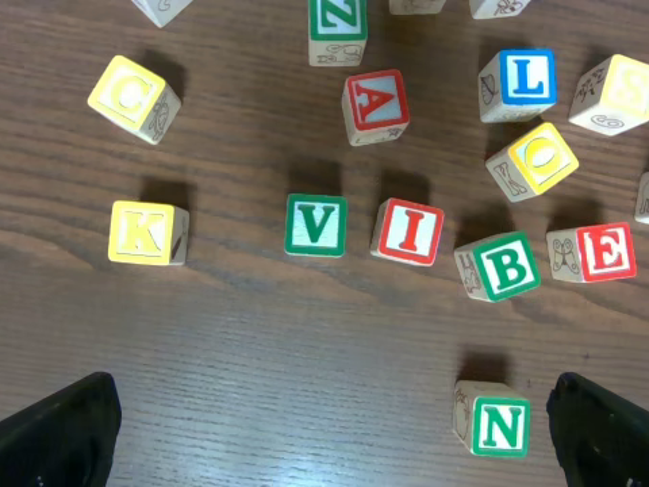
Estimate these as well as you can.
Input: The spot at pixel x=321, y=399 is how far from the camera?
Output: about 0.247 m
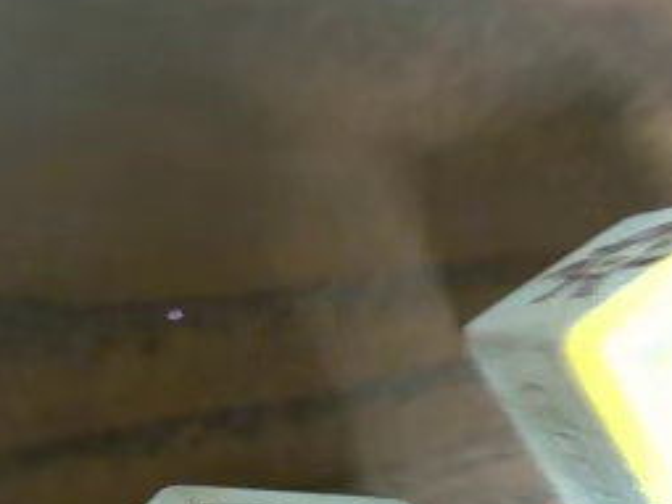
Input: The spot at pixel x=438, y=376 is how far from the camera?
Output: about 0.116 m
